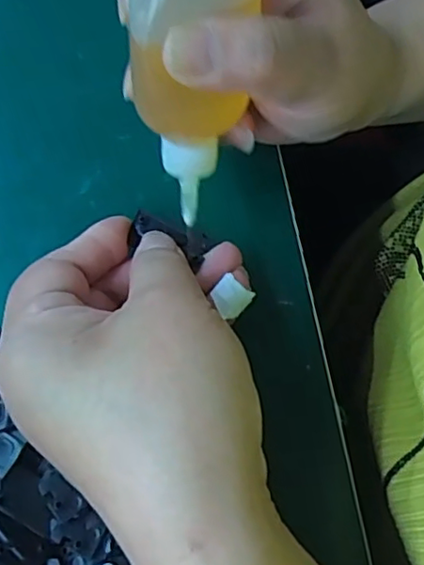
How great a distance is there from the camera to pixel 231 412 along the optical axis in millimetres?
175

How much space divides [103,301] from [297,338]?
3.25 inches

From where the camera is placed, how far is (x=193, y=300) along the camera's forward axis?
19.0 centimetres

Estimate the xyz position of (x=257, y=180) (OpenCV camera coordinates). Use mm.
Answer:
(20, -46, 268)

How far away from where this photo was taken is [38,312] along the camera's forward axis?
7.64 inches

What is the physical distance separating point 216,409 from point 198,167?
0.289 feet

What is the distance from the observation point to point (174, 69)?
0.183 m

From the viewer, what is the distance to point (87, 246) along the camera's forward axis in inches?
9.12

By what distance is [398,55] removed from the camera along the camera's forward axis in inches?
9.69

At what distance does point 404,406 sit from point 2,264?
0.176m

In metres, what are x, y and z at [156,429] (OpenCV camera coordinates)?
(-0.015, 0.039, 0.167)

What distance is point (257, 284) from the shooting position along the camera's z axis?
10.24 inches

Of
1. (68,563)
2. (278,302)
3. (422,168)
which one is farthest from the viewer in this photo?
(422,168)

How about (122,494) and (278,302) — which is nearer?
(122,494)

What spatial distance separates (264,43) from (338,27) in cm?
4.0

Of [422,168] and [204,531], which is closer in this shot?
[204,531]

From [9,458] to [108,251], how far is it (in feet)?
0.273

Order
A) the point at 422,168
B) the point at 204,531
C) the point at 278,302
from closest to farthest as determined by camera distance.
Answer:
1. the point at 204,531
2. the point at 278,302
3. the point at 422,168

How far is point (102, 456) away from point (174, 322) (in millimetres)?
42

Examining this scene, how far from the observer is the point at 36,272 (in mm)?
213

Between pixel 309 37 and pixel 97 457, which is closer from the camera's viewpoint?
pixel 97 457

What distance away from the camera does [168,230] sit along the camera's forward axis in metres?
0.250

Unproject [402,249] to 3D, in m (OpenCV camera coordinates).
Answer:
(0.107, -0.019, 0.340)
